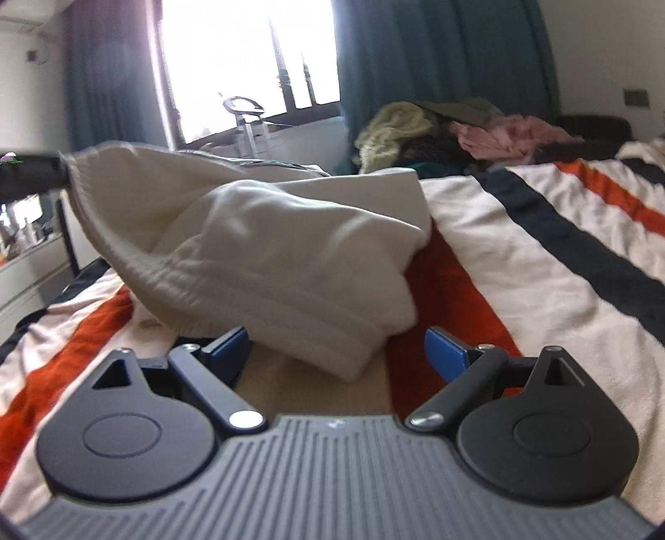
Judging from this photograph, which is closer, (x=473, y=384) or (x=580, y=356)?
(x=473, y=384)

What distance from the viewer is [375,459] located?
0.047 m

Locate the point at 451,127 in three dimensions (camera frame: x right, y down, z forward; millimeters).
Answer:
(484, -569, 1193)

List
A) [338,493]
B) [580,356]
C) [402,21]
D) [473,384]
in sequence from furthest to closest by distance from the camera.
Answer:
1. [402,21]
2. [580,356]
3. [473,384]
4. [338,493]

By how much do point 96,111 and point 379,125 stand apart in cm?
178.7

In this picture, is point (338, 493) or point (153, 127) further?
point (153, 127)

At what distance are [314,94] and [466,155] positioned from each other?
993 mm

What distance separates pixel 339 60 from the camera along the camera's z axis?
1387 millimetres

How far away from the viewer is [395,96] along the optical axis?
1489 mm

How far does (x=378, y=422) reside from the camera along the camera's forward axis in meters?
0.057

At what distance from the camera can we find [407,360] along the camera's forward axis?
19.8 centimetres

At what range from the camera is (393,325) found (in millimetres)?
209

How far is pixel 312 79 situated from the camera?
162.8 centimetres

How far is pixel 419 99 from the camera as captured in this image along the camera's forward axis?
1.443 m

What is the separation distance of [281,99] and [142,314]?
5.649 feet

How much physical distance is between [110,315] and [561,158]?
1384mm

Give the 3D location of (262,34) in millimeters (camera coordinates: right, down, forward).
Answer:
(-469, -1380, 1500)

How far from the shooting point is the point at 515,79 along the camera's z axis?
1460 millimetres

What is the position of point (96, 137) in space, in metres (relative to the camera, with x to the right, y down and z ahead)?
(-1.583, -0.795, 1.440)

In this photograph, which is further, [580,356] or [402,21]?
[402,21]

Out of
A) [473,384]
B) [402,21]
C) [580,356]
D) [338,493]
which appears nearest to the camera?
[338,493]

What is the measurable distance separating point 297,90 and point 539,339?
73.50 inches

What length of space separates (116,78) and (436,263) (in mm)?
2127
